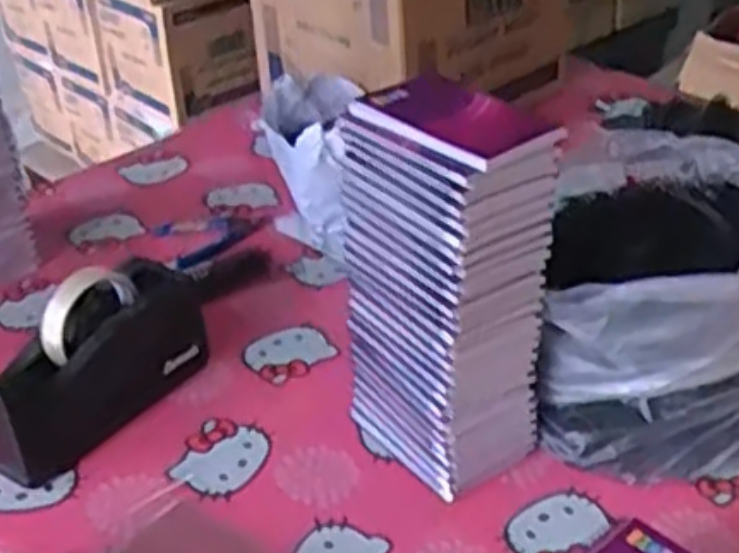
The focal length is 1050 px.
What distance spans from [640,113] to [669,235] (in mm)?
586

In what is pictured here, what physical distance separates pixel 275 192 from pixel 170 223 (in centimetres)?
12.6

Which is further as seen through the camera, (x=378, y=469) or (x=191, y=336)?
(x=191, y=336)

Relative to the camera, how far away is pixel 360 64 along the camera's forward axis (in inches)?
52.16

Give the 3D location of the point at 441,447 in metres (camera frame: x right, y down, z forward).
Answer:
(0.054, 0.128, 0.783)

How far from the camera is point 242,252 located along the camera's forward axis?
3.740 feet

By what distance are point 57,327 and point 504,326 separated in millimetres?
364

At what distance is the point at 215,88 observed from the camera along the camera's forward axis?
2.66 m

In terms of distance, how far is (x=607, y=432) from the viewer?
808mm

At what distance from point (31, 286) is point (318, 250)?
0.31 m

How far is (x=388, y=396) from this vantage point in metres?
0.83

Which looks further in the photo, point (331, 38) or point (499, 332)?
point (331, 38)

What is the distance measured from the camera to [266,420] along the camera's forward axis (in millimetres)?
904

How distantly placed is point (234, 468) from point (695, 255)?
407mm

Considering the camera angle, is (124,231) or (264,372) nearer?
(264,372)

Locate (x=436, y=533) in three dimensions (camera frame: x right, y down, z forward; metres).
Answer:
(0.050, 0.192, 0.779)

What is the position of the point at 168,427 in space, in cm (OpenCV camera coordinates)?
(-16.8, 12.7, 89.2)

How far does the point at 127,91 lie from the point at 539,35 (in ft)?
5.13

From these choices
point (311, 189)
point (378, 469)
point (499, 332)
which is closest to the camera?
point (499, 332)

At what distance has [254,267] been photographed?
110.7cm

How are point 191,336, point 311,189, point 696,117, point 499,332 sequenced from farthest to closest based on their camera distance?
point 696,117 → point 311,189 → point 191,336 → point 499,332

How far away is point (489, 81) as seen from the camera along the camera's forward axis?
1.39 meters

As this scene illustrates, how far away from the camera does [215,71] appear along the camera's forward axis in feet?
8.65
